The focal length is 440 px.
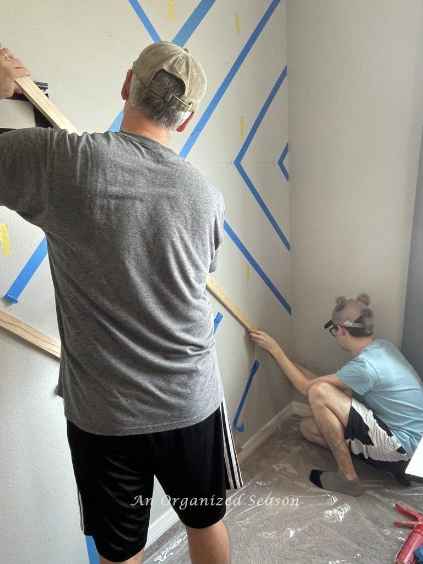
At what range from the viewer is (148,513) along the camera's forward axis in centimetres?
121

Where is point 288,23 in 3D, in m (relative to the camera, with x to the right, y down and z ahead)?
(0.41, -1.36, 2.33)

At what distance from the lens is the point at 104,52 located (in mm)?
1495

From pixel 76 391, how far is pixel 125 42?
122 centimetres

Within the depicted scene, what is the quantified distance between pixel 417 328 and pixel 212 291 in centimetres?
108

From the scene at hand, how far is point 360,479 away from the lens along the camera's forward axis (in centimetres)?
218

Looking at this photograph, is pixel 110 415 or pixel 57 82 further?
pixel 57 82

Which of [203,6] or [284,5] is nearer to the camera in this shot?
[203,6]

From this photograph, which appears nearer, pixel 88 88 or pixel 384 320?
pixel 88 88

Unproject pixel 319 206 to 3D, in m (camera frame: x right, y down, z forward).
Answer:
(0.61, -0.42, 2.46)

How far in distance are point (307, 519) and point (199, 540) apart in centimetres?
88

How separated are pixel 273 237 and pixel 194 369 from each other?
4.82ft

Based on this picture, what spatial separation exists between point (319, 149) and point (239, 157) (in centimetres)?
52

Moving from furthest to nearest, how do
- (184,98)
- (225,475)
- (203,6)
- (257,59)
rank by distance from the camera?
(257,59) → (203,6) → (225,475) → (184,98)

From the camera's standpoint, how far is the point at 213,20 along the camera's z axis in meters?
1.89

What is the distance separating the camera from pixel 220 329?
7.13ft

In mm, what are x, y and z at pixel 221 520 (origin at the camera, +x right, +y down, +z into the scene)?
(29, 707, 1304)

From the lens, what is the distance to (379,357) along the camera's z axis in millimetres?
2115

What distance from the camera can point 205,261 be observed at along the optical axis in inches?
44.7

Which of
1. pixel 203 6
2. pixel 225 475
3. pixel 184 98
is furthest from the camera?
pixel 203 6

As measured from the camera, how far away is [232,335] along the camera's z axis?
2.26 meters

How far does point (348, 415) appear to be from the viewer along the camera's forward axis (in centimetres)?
213

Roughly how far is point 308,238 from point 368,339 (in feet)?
2.17
